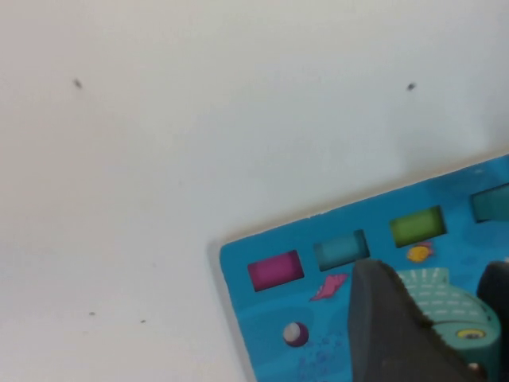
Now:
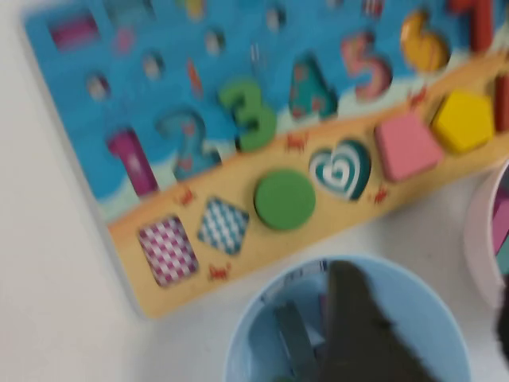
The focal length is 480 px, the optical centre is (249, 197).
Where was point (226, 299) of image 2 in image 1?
out of view
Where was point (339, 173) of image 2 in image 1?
out of view
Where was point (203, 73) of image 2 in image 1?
hidden
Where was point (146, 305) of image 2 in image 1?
out of view
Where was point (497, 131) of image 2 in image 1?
out of view
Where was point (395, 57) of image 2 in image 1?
out of view
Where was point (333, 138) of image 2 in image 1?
out of view
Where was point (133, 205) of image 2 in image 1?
out of view
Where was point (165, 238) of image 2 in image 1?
out of view
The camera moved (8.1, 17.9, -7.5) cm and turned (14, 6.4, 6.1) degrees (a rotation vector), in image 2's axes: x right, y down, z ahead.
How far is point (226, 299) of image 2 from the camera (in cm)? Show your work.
Match in image 1: out of view, so can't triangulate
Depth ≈ 26.9 cm
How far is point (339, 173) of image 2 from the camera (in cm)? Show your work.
Match in image 1: out of view, so can't triangulate
Depth ≈ 28.2 cm
